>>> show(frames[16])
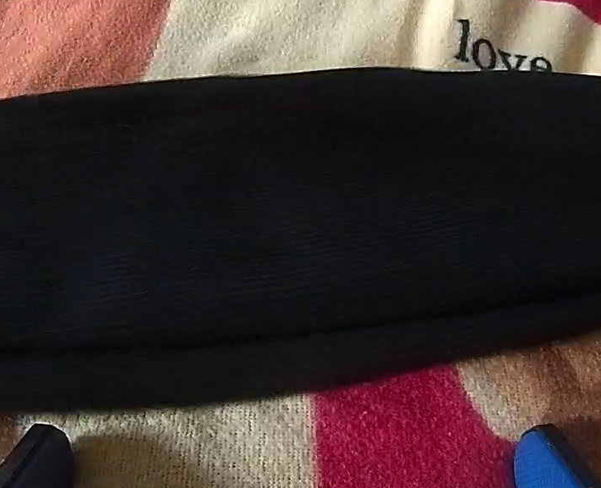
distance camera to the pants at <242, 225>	12.4 centimeters
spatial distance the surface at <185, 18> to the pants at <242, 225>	17.6 centimeters
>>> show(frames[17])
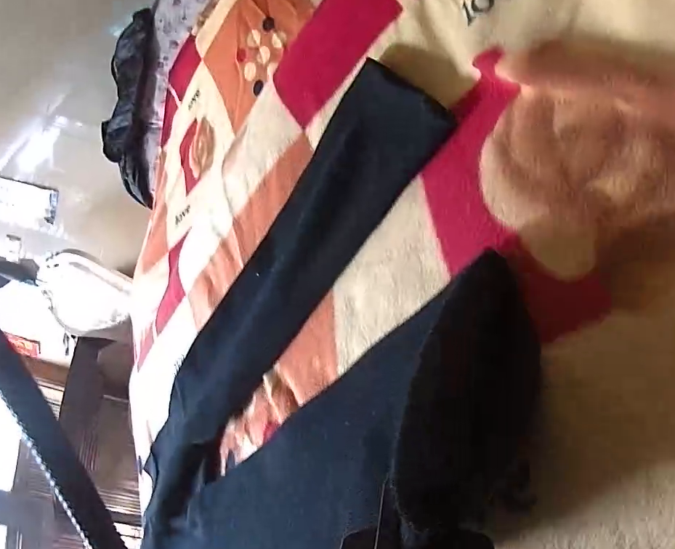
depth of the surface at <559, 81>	15.2 centimeters
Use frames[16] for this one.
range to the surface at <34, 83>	22.7 centimeters
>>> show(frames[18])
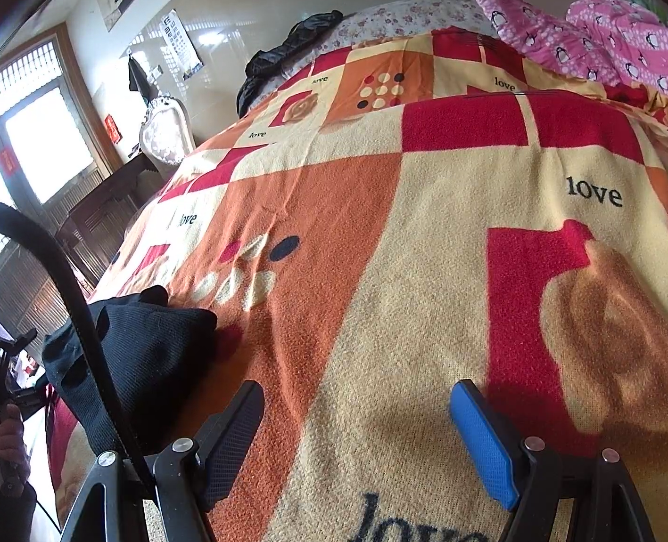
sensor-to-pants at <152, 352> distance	16.9 centimeters
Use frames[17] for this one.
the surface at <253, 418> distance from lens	30.5 centimeters
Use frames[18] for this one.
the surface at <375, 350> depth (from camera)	14.4 centimeters
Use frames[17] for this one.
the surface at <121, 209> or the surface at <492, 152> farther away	The surface at <121, 209>
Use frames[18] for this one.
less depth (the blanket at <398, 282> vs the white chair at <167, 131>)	The blanket
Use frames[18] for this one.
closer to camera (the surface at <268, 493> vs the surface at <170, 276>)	The surface at <268, 493>
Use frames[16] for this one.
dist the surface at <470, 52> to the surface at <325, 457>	20.2 centimeters
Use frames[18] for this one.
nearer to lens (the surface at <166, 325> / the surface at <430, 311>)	The surface at <430, 311>
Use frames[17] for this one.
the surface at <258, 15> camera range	72.6 centimeters
